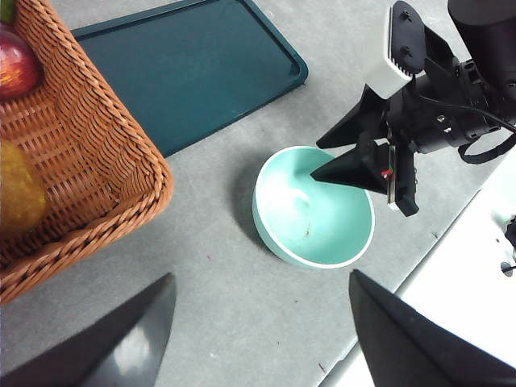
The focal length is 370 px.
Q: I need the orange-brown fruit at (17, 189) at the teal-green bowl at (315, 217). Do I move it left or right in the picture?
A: right
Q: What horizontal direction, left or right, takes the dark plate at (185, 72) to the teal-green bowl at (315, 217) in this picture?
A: right
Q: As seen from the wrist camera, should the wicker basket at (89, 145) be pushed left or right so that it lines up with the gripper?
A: right
